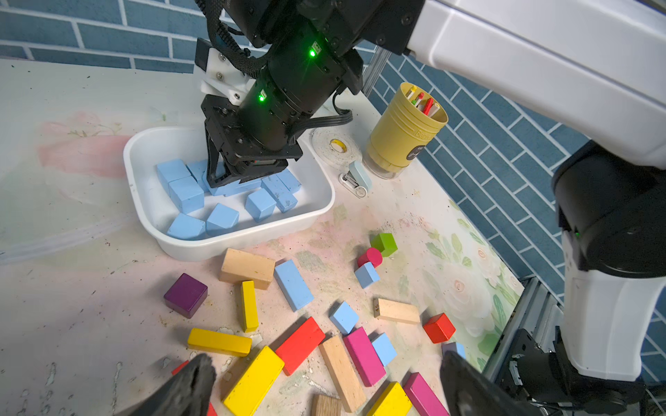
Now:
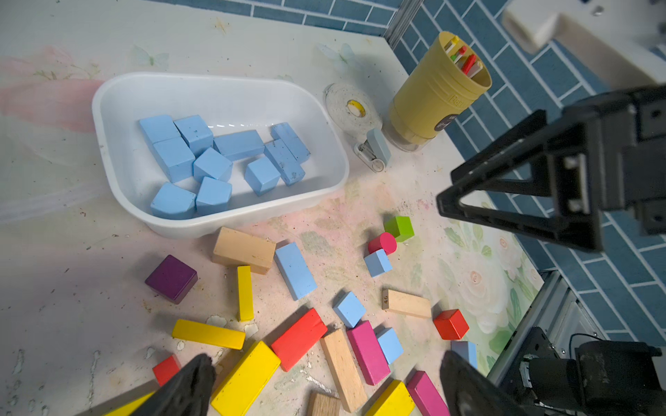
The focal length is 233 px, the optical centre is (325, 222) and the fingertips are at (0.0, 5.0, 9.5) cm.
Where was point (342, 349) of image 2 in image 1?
[340, 354]
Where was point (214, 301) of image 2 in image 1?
[222, 315]
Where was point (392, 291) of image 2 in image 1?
[382, 299]
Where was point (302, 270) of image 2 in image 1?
[299, 284]
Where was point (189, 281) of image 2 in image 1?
[201, 296]
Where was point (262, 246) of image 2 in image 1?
[263, 263]
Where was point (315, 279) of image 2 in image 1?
[312, 292]
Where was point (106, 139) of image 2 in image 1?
[134, 179]
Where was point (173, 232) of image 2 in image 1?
[188, 253]
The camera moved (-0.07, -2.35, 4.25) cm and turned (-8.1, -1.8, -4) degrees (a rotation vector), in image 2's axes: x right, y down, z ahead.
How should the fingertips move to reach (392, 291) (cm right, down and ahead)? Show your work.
In image 1: (382, 299)
Lens distortion: small
With the camera's turn undone = (382, 299) rotated by (8.1, 1.8, 4) degrees = (383, 268)
Parallax in y = 268 - 291 = -23 px
Pixels from centre = 268 - 222 = 46 px
Depth = (focal length × move down - pixels from centre × move ahead) / parallax = (233 × (-2.35) - 46 × 4.25) / (-23) = (-547.55 - 195.5) / (-23) = -743.05 / (-23) = 32.3 cm
Right of the camera ≈ 9.2 cm
Down from the camera ≈ 8.9 cm
Offset = (right, down, depth) - fingertips = (9.2, 8.9, 32.3) - (0.0, 5.0, 9.5) = (9.2, 3.9, 22.8) cm
If I closed now, would that point be between the fingertips? no
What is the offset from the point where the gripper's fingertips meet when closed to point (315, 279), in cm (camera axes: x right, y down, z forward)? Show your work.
In image 1: (312, 292)
Lens distortion: small
With the camera's turn undone = (312, 292) rotated by (8.1, 1.8, 4) degrees = (316, 256)
Parallax in y = 256 - 279 = -23 px
Pixels from centre = 256 - 222 = 34 px
Depth = (focal length × move down - pixels from centre × move ahead) / parallax = (233 × (-2.35) - 34 × 4.25) / (-23) = (-547.55 - 144.5) / (-23) = -692.05 / (-23) = 30.1 cm
Right of the camera ≈ -1.3 cm
Down from the camera ≈ 6.9 cm
Offset = (right, down, depth) - fingertips = (-1.3, 6.9, 30.1) - (0.0, 5.0, 9.5) = (-1.3, 1.9, 20.6) cm
If I closed now, would that point be between the fingertips? no
